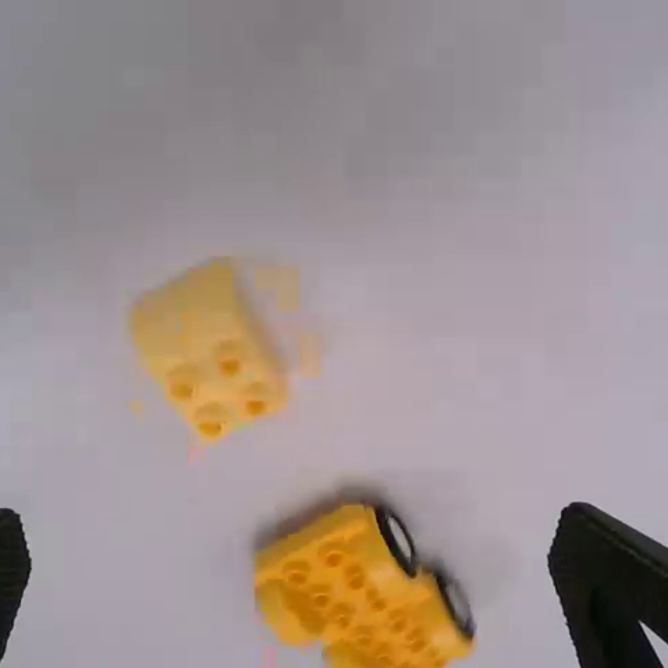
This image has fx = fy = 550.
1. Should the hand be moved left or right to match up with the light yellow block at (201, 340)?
It's left for the light yellow block at (201, 340).
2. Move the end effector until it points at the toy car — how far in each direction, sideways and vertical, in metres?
I'd say 0.020 m right and 0.098 m down.
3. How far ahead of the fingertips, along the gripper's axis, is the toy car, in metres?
About 0.071 m, forward only.
